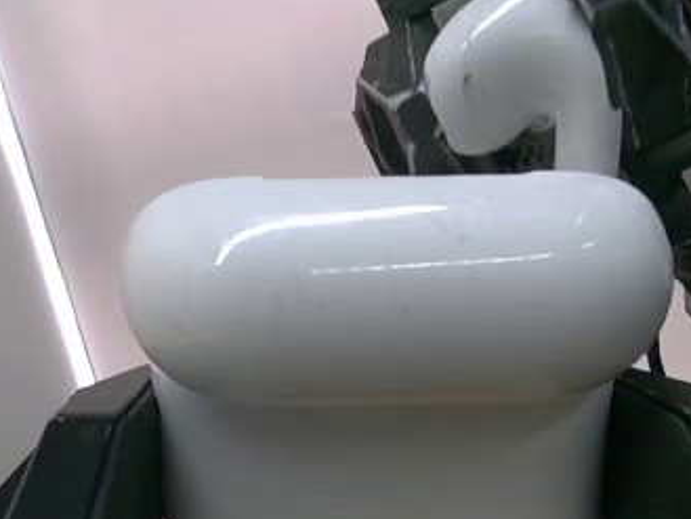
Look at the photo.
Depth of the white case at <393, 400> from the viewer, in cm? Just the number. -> 7.8
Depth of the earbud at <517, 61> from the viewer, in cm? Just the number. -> 12.5
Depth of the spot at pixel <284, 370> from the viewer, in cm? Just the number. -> 7.5
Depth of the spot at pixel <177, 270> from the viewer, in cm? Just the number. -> 7.5
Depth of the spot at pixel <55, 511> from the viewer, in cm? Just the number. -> 6.7
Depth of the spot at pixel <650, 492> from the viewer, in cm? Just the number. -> 8.2
